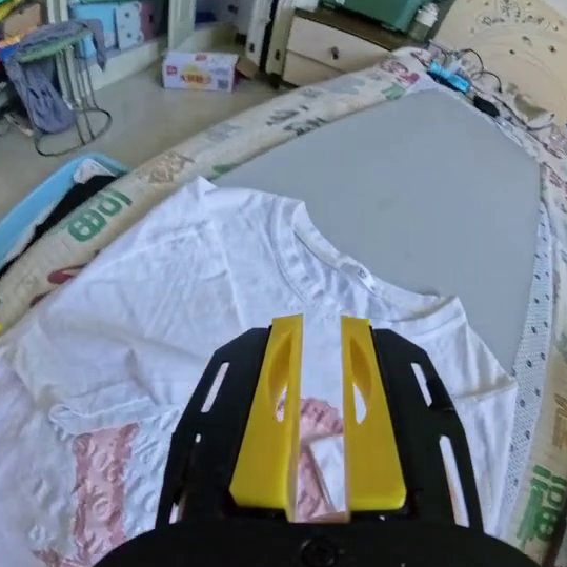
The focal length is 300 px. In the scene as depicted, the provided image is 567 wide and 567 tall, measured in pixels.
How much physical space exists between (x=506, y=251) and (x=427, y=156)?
1.252 feet

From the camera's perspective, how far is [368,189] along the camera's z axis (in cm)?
67.7

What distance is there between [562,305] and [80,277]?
1.144 meters

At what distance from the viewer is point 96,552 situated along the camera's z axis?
24.2cm

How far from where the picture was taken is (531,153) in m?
1.220

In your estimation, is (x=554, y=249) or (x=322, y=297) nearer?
(x=322, y=297)

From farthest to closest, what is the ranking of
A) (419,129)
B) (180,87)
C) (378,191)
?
(180,87), (419,129), (378,191)

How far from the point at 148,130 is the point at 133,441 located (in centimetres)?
220.0

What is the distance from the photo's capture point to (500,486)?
1.175ft

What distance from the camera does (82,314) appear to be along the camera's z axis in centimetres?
41.6

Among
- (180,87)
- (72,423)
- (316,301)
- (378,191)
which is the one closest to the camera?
(72,423)

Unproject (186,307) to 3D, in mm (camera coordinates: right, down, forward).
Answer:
(-148, 33, 451)

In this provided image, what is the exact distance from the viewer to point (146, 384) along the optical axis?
1.238ft

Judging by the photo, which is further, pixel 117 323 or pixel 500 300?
pixel 500 300

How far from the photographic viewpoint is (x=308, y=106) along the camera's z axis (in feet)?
3.022

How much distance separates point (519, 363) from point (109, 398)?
752 mm

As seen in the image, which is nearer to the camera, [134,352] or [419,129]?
[134,352]

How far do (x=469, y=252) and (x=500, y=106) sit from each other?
160.2 cm

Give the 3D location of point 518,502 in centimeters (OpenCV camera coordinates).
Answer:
(43.2, 39.8, 34.7)

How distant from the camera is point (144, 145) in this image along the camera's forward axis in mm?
1857

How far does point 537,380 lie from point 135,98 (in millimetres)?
3055

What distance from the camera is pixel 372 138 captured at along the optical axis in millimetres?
820

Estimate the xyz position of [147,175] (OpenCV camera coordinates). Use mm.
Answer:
(-318, -256, 660)
